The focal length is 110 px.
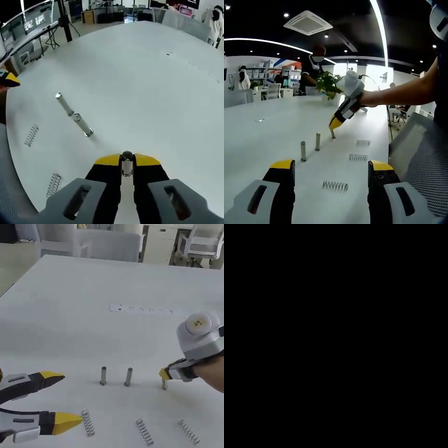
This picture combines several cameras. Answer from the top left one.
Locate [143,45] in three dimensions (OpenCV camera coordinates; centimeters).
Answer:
(12.3, -26.9, 36.8)

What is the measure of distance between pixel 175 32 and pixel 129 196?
93.1 cm

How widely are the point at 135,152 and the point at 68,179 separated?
12.1cm

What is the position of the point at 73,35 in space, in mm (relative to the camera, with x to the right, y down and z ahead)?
(-1188, -2176, 2437)

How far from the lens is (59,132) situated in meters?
0.194

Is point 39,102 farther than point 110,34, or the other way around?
point 110,34

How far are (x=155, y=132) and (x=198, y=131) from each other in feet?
0.317

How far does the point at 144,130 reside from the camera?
18.0 centimetres

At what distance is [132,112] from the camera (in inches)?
8.01

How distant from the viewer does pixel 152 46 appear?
14.24 inches

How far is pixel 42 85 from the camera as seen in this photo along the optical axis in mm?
289

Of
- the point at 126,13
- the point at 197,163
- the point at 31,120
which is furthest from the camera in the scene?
the point at 126,13

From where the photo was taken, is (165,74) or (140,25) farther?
(140,25)

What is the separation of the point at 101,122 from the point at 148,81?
0.150m

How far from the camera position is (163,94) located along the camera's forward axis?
0.218 m

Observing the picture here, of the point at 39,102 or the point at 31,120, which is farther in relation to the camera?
the point at 39,102

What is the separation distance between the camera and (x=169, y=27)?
63.2cm

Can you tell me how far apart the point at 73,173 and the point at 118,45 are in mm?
440

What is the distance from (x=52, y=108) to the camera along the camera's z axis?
0.230 meters

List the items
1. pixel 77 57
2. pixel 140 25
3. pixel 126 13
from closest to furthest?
pixel 77 57 < pixel 140 25 < pixel 126 13

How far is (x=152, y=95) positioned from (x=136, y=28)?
0.615m

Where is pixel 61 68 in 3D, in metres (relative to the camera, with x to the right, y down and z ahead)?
(-0.177, -0.146, 0.325)

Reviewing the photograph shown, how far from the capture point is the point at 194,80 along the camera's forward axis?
23.8 centimetres
